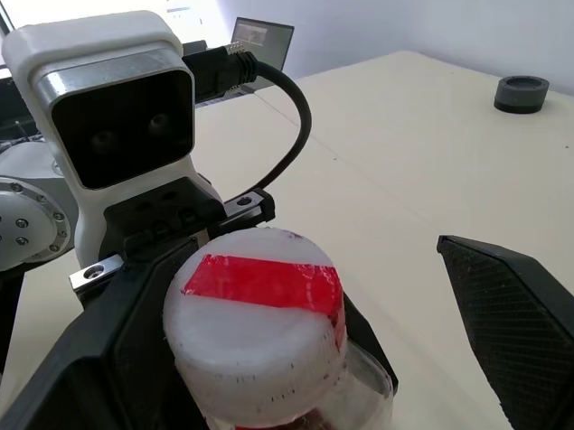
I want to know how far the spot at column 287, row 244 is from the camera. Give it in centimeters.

It's 8.7 cm away.

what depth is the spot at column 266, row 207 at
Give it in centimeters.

Roughly 14.8 cm from the viewpoint.

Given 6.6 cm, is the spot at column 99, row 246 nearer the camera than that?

no

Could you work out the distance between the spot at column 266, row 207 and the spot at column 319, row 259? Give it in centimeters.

Around 6.8 cm.

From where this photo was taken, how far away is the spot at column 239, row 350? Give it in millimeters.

It's roughly 70 mm from the lens.

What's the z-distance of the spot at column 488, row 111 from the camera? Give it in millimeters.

527 mm or so.

